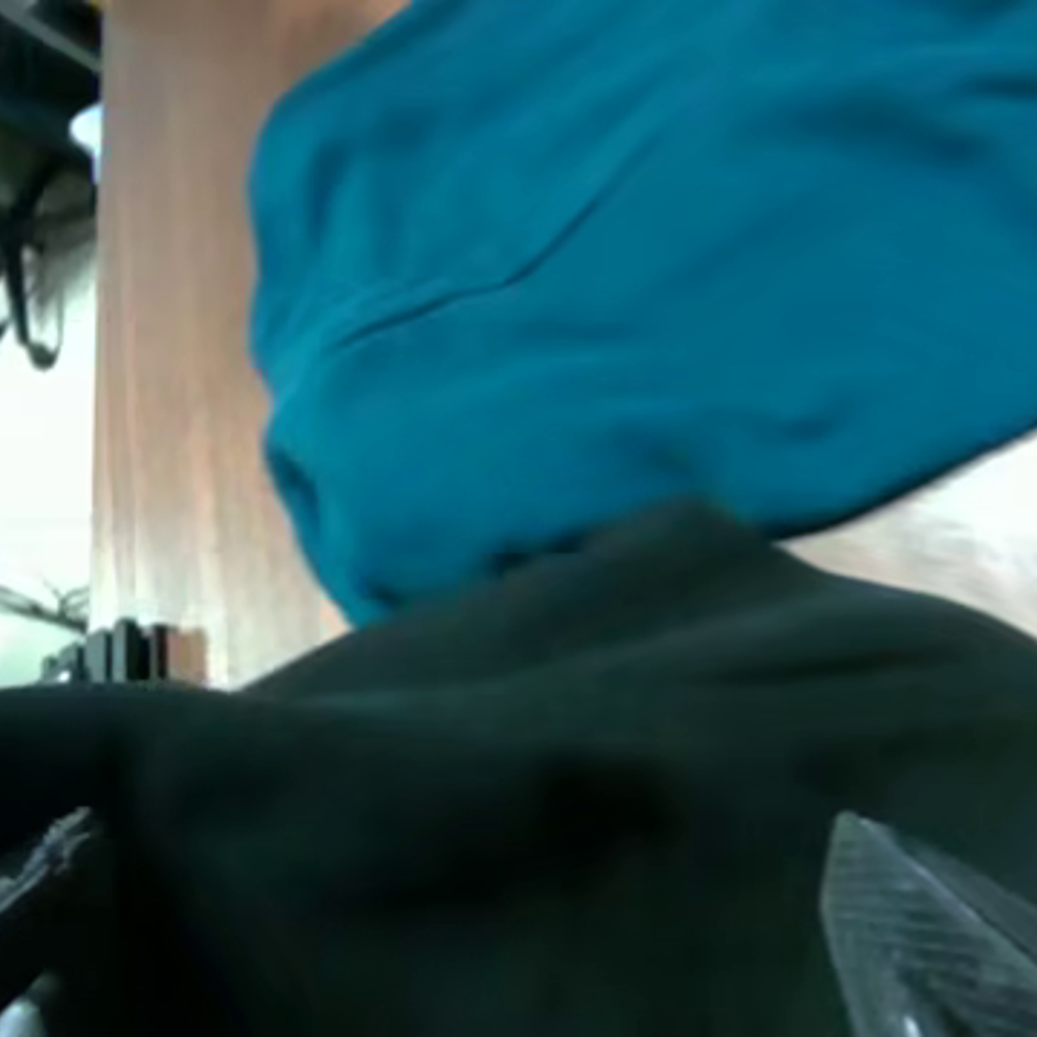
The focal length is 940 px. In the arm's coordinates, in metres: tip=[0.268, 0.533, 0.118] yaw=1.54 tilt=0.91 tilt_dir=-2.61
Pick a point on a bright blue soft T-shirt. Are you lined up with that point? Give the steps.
Bright blue soft T-shirt: at (724, 249)
Where the gripper would land if it went straight down: (805, 837)
Error right in the picture ≈ -0.012 m
Error up in the picture ≈ 0.141 m
Picture right, in the arm's axes = (cos(yaw), sin(yaw)) = (cos(1.54), sin(1.54)) = (0.031, 1.000)
Picture up, in the arm's axes = (-sin(yaw), cos(yaw)) = (-1.000, 0.031)
Move = error right * picture right + error up * picture up = -0.012 * (0.031, 1.000) + 0.141 * (-1.000, 0.031) = (-0.141, -0.008) m
New position = tip + move = (0.268, 0.533) + (-0.141, -0.008) = (0.127, 0.525) m
Distance to move = sqrt((-0.141)^2 + (-0.008)^2) = 0.141 m
Lined up (within 0.02 m)? 0.141 >= 0.02, so no
